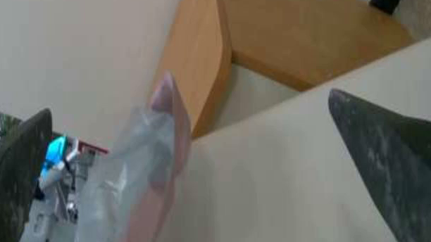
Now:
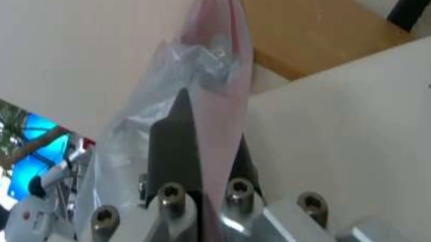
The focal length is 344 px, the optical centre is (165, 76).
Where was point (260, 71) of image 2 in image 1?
[243, 72]
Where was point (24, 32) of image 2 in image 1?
[13, 43]
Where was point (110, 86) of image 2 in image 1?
[102, 90]
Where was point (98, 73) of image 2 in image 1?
[90, 77]
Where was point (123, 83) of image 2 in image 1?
[114, 85]
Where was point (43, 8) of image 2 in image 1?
[31, 18]
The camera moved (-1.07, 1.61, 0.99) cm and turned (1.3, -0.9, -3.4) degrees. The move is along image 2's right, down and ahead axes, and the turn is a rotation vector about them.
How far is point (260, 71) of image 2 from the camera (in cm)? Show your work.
In image 1: (243, 72)
Lens distortion: small
Without the rotation = (243, 72) rotated by (-1.3, 0.9, 3.4) degrees = (249, 85)
Shift in y = 85 - 71 = 14 px
Pixels from centre = 85 - 76 = 9 px
Depth = (focal length * move down - pixels from centre * move ahead) / shift = (344 * 1.61 - 9 * 0.99) / 14 = (553.84 - 8.91) / 14 = 544.93 / 14 = 38.9 cm
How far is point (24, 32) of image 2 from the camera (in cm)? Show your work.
In image 1: (13, 43)
Lens distortion: small, but non-square pixels can throw off triangulation
Depth by eye ~ 77.8 cm
